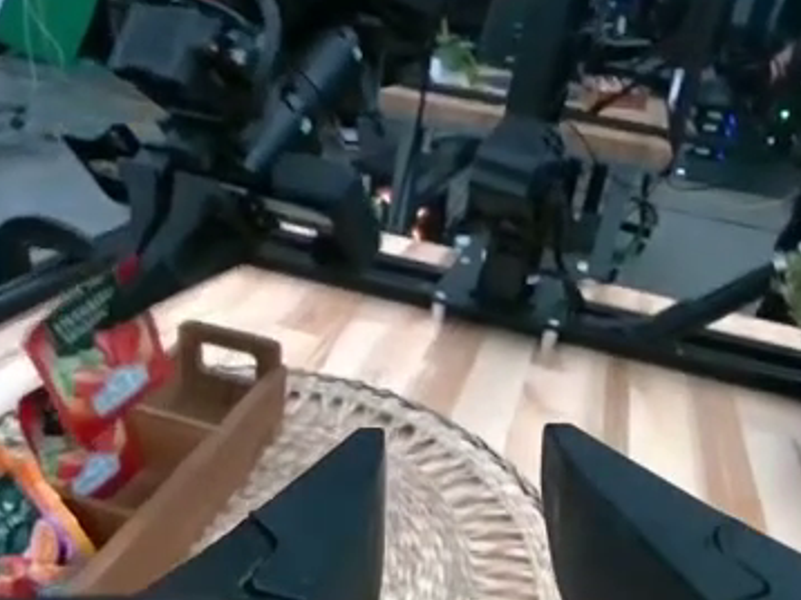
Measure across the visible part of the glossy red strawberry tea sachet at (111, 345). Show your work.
Actual span ≈ 5.9 cm
Endpoints: (49, 393), (149, 317)
Apparent span = √((149 - 49)² + (393 - 317)²) = 126 px
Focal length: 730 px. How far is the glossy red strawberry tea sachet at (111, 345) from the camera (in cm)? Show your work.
Distance = focal length · actual span / apparent span = 730 · 5.9 / 126 = 34.2 cm
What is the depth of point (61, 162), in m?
3.586
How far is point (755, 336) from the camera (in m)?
0.693
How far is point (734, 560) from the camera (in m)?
0.065
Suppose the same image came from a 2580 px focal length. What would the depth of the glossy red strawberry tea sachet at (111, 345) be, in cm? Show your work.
Distance = focal length · actual span / apparent span = 2580 · 5.9 / 126 = 120.8 cm
